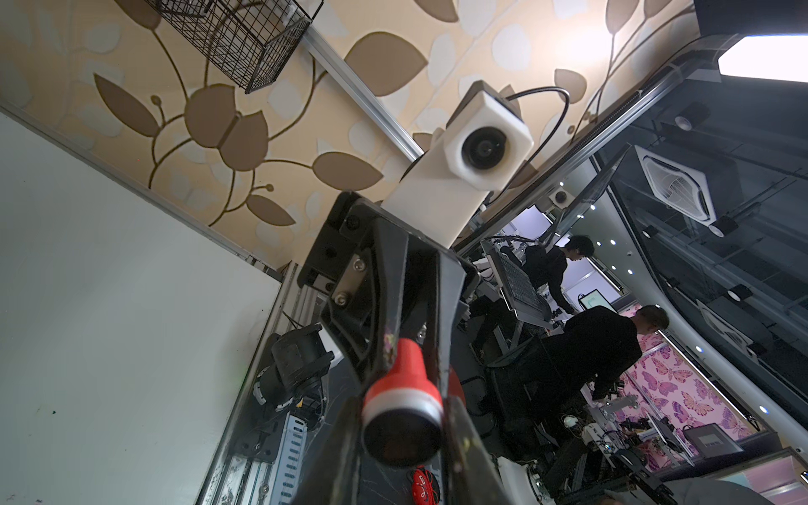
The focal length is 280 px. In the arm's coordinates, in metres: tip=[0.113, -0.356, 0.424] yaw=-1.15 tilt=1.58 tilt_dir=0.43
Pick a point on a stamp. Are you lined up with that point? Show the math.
Stamp: pixel (405, 371)
Spot straight below the gripper: (403, 411)
Error right in the picture ≈ -0.010 m
Error up in the picture ≈ 0.002 m
Picture right, in the arm's axes = (cos(yaw), sin(yaw)) = (cos(-1.15), sin(-1.15)) = (0.408, -0.913)
Picture up, in the arm's axes = (-sin(yaw), cos(yaw)) = (0.913, 0.408)
Move = error right × picture right + error up × picture up = -0.010 × (0.408, -0.913) + 0.002 × (0.913, 0.408) = (-0.002, 0.010) m
Target = tip + move = (0.113, -0.356) + (-0.002, 0.010) = (0.111, -0.346) m
Length of the move = √((-0.002)² + 0.010²) = 0.010 m
Lined up (within 0.02 m)? 0.010 < 0.02, so yes
